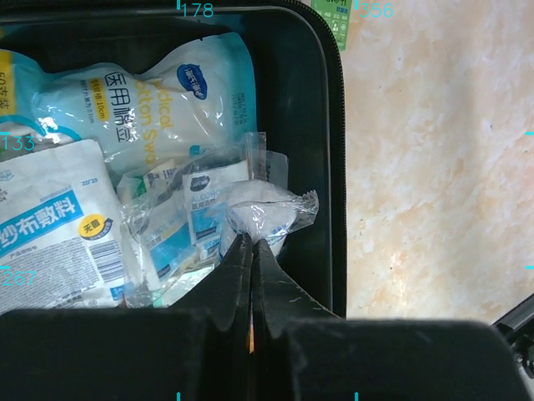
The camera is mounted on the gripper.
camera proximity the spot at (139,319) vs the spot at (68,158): the spot at (139,319)
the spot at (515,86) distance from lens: 39.8 cm
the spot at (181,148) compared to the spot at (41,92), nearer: the spot at (41,92)
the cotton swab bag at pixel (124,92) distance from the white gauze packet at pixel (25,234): 9.7 cm
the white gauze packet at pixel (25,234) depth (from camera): 19.4 cm
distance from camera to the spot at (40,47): 18.0 cm
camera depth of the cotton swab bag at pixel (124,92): 19.2 cm
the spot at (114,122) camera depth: 19.6 cm
